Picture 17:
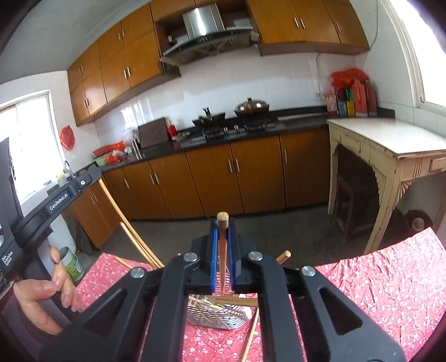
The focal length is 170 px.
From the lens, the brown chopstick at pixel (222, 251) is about 0.12 meters away.
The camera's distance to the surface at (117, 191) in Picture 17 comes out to 1.70 meters.
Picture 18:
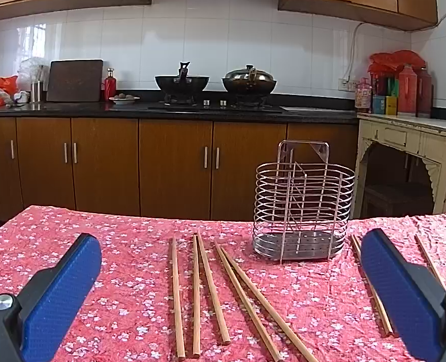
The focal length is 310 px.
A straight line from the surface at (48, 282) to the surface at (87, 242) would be 0.03 meters long.
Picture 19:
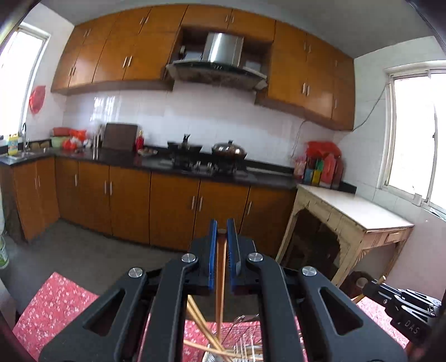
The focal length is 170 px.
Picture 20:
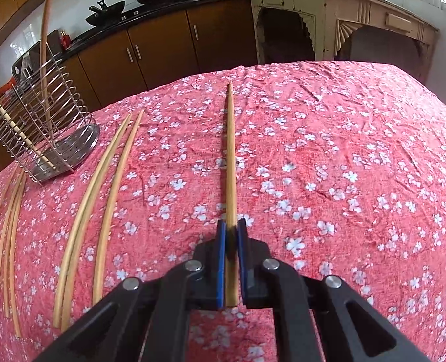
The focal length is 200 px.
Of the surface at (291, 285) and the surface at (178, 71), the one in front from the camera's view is the surface at (291, 285).
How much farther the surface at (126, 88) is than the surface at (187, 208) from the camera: 1.01 meters.
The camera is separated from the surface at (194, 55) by 1.11 meters.
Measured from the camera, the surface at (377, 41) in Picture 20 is 0.78 meters away.
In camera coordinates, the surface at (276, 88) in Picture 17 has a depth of 1.48 meters.
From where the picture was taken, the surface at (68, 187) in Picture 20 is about 0.18 meters away.
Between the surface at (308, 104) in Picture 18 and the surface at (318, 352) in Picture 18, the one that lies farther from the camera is the surface at (308, 104) in Picture 18.
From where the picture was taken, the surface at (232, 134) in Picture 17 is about 1.32 meters away.
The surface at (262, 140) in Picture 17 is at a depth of 1.20 meters.
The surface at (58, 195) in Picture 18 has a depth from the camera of 1.59 meters.
